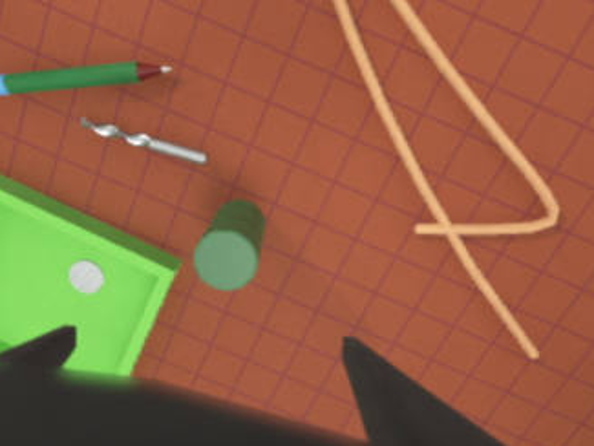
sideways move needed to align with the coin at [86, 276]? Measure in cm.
8.6 cm to the left
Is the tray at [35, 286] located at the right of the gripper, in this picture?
No
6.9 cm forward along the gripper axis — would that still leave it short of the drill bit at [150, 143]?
Yes
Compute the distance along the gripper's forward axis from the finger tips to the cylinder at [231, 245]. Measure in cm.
8.1 cm
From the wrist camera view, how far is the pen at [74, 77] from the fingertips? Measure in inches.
6.6 in
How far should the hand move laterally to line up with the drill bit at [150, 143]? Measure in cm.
4.3 cm to the left
